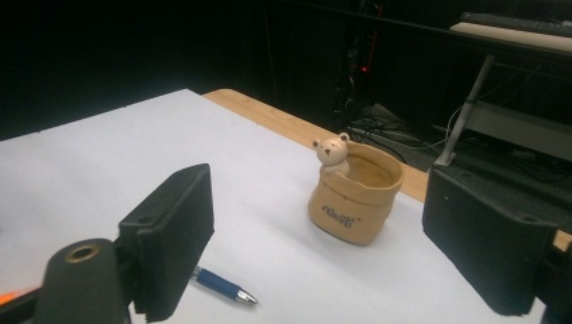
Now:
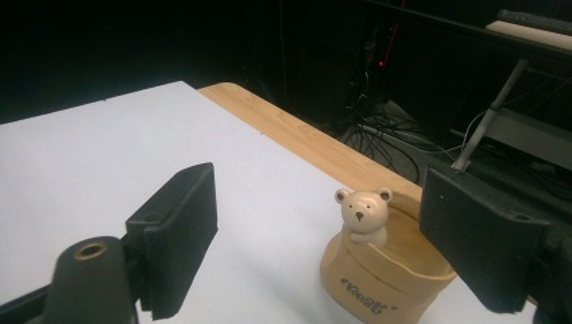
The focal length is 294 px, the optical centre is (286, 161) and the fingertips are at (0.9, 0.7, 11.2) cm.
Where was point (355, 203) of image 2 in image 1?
[325, 145]
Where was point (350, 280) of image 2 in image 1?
[328, 205]
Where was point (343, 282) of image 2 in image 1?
[323, 209]
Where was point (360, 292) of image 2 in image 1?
[336, 212]
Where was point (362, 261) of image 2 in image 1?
[333, 187]
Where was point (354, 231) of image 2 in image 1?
[325, 165]
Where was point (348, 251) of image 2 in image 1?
[324, 183]
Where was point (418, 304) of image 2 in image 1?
[376, 213]
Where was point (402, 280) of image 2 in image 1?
[361, 193]
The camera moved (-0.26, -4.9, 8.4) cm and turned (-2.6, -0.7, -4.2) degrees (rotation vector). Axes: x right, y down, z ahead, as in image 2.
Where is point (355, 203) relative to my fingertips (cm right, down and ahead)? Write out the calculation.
Same point in image 1: (325, 145)
Lens distortion: small
Corrected for the turn = (325, 145) rotated by (2.6, 0.7, 4.2) degrees = (330, 135)
Shift in y = 135 - 203 = -68 px
Pixels from centre = 135 - 161 = -26 px
Depth = (focal length * move down - pixels from centre * move ahead) / shift = (294 * (-4.9) - (-26) * 8.4) / (-68) = (-1440.6 - (-218.4)) / (-68) = -1222.2 / (-68) = 18.0 cm
Right of the camera = (x - centre x) * depth / focal length = (355 - 286) * 18.0 / 294 = 4.2 cm
Down from the camera = (y - centre y) * depth / focal length = (203 - 161) * 18.0 / 294 = 2.6 cm
Offset = (right, down, depth) - fingertips = (4.2, 2.6, 18.0) - (0.9, 0.7, 11.2) = (3.3, 1.9, 6.8) cm
If I closed now, would that point be between the fingertips? no
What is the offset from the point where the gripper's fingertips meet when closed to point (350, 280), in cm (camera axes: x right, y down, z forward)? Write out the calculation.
Same point in image 1: (328, 205)
Lens distortion: small
Corrected for the turn = (328, 205) rotated by (2.6, 0.7, 4.2) degrees = (329, 195)
Shift in y = 195 - 280 = -85 px
Pixels from centre = 195 - 161 = 34 px
Depth = (focal length * move down - pixels from centre * move ahead) / shift = (294 * (-4.9) - 34 * 8.4) / (-85) = (-1440.6 - 285.6) / (-85) = -1726.2 / (-85) = 20.3 cm
Right of the camera = (x - centre x) * depth / focal length = (350 - 286) * 20.3 / 294 = 4.4 cm
Down from the camera = (y - centre y) * depth / focal length = (280 - 161) * 20.3 / 294 = 8.2 cm
Offset = (right, down, depth) - fingertips = (4.4, 8.2, 20.3) - (0.9, 0.7, 11.2) = (3.5, 7.5, 9.1) cm
If I closed now, would that point be between the fingertips? no
